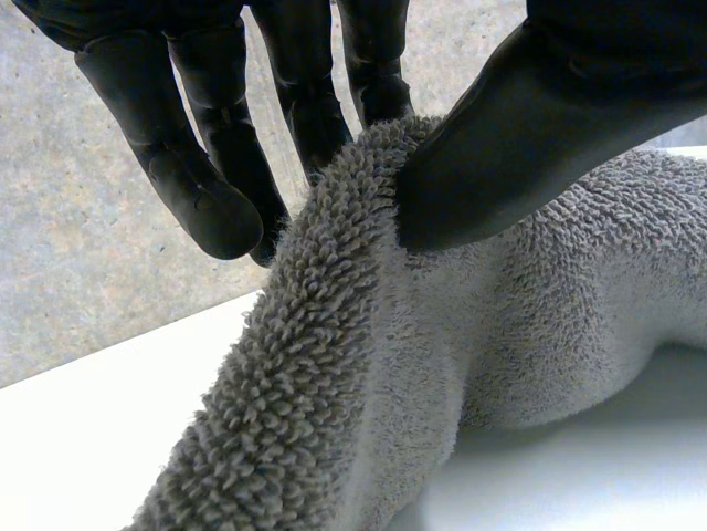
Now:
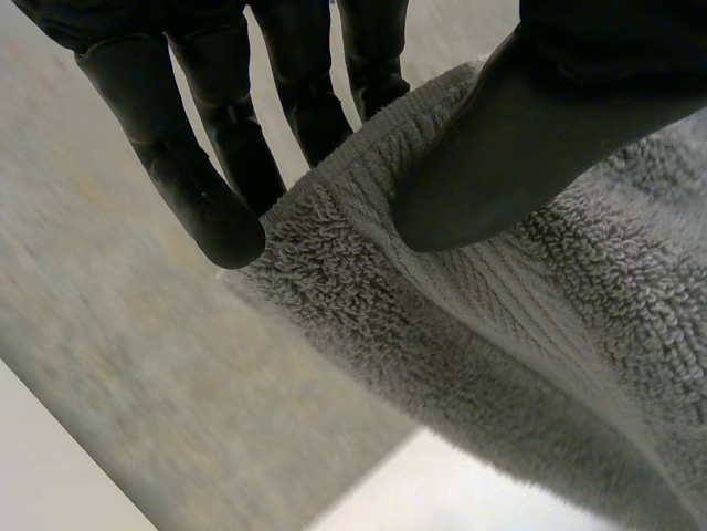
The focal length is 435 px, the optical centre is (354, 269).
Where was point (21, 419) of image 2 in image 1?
out of view
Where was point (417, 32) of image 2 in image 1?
out of view
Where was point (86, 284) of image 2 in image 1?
out of view
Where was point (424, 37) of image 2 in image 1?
out of view
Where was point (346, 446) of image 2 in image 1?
[107, 301]
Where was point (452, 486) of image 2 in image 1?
[194, 359]
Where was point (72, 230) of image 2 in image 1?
out of view
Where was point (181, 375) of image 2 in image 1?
out of view
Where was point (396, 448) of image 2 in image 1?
[168, 323]
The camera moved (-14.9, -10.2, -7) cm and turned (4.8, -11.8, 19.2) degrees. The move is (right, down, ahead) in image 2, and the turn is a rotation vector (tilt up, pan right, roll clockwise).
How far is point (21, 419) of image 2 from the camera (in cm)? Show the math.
Same point in image 1: out of view, so can't triangulate
Depth: about 54.2 cm
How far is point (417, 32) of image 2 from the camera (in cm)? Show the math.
Same point in image 1: out of view, so can't triangulate
Depth: about 68.3 cm
